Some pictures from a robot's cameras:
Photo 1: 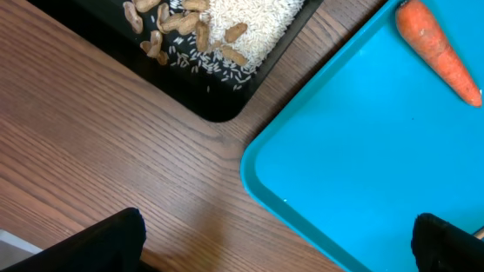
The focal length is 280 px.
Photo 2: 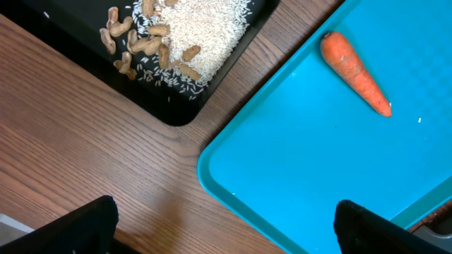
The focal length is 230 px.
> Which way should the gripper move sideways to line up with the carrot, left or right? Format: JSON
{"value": "right"}
